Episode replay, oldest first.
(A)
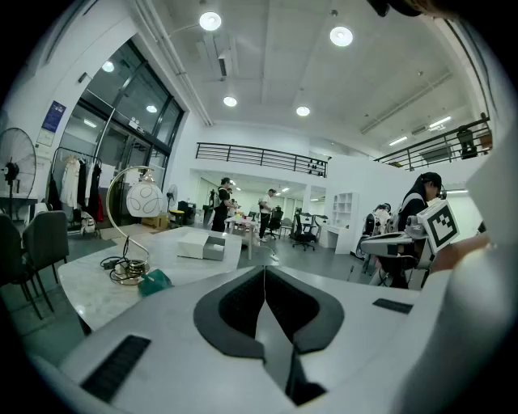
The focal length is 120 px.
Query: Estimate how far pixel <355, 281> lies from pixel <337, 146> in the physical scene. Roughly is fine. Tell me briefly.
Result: roughly 705 cm
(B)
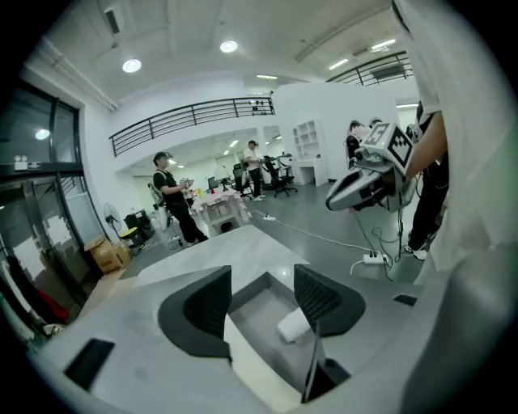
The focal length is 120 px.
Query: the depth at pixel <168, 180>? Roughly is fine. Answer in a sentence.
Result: I'd estimate 149 cm.
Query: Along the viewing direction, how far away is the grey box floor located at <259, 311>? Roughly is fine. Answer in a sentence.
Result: It's about 21 cm away.
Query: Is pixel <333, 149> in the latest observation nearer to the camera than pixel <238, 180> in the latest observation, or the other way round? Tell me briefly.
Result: pixel <333, 149> in the latest observation
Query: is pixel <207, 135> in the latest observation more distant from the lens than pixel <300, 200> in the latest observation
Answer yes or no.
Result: Yes
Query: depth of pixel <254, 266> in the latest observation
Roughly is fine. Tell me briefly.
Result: About 35 cm.
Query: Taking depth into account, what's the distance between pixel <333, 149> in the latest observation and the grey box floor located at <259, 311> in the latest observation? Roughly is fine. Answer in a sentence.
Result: The distance is about 373 cm.
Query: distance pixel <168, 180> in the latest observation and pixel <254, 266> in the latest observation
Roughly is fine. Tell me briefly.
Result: 182 cm or so.
